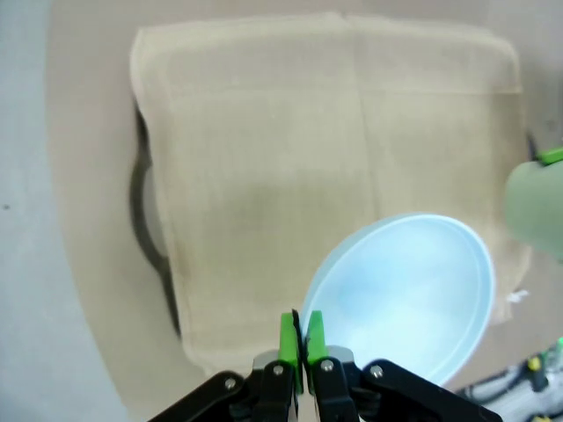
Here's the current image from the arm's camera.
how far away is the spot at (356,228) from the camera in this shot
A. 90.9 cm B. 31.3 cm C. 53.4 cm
B.

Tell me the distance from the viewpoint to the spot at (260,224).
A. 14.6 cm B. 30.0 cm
B.

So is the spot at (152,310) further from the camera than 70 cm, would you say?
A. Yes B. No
B.

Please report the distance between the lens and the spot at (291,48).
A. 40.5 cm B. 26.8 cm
B.

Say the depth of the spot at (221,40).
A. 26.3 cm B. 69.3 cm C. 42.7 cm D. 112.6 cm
A.

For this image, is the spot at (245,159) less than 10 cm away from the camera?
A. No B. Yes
A.

